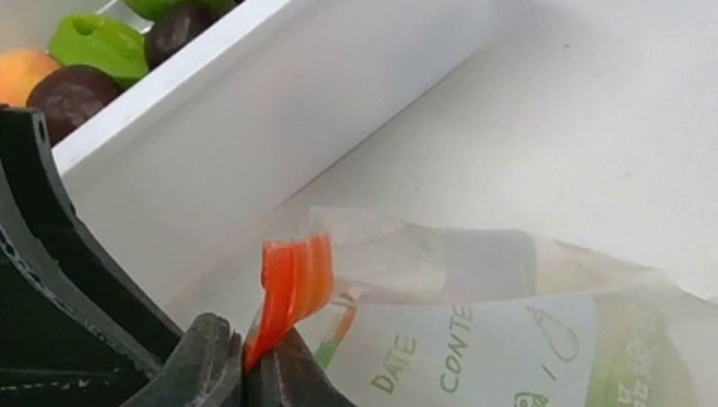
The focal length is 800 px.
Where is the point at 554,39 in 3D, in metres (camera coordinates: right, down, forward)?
(0.115, -0.098, 0.502)

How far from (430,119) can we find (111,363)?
312 millimetres

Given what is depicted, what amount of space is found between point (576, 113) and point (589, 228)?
0.253 ft

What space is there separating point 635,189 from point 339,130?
0.530ft

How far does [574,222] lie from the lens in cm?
42.4

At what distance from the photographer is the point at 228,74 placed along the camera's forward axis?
1.248 ft

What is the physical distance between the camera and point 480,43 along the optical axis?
0.507 metres

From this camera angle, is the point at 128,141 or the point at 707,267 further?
the point at 707,267

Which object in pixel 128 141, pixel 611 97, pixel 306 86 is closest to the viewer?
pixel 128 141

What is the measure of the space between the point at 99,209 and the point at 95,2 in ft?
1.011

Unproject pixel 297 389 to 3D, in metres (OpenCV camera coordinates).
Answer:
(-0.009, 0.026, 0.109)

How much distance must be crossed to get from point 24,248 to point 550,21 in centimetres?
38.5

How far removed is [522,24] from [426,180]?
12.5cm

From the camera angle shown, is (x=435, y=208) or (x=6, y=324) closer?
(x=6, y=324)

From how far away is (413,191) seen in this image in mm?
468

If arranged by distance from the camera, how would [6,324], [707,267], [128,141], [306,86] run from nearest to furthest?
[6,324] → [128,141] → [707,267] → [306,86]

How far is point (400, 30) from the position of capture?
0.444 metres

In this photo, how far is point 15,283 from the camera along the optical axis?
0.693 feet

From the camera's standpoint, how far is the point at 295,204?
19.14 inches

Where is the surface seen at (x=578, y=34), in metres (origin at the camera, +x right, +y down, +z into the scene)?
(0.128, -0.100, 0.499)

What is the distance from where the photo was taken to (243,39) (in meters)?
0.363

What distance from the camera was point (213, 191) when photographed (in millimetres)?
432

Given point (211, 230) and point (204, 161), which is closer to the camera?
point (204, 161)
